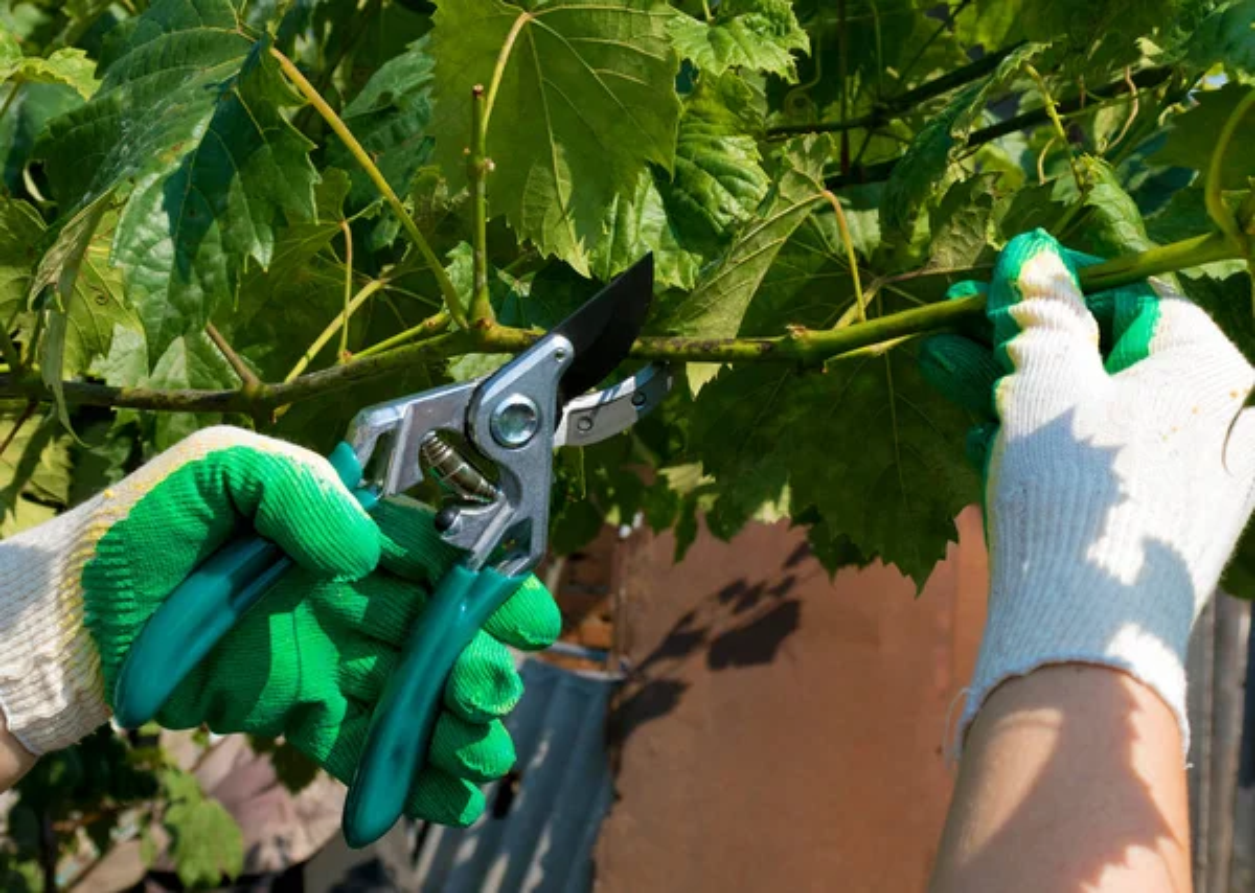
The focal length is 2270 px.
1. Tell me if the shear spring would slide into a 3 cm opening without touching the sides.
Yes.
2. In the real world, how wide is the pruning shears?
~7.1 cm.
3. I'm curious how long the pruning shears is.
~21.8 cm.
